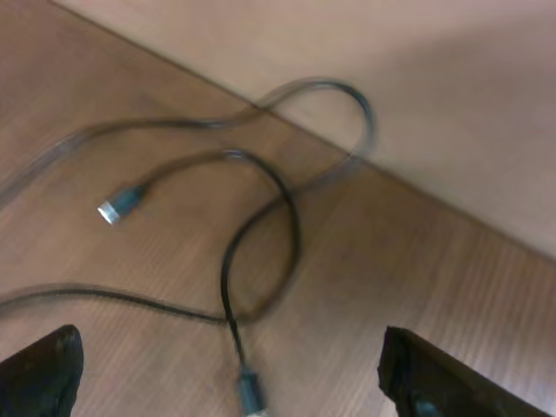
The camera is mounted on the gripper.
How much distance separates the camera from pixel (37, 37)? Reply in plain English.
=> Pixel (37, 37) appears at a camera distance of 25.7 cm.
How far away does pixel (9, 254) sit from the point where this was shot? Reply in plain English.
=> Pixel (9, 254) lies at roughly 19.2 cm from the camera.
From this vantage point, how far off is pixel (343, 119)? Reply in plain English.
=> The depth of pixel (343, 119) is 22.5 cm.
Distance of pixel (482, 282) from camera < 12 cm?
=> nope
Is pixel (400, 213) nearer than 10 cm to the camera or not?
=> nope
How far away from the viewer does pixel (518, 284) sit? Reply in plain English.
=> Pixel (518, 284) has a depth from the camera of 22.5 cm.
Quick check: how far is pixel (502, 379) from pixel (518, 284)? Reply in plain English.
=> The vector from pixel (502, 379) to pixel (518, 284) has a length of 5.4 cm.
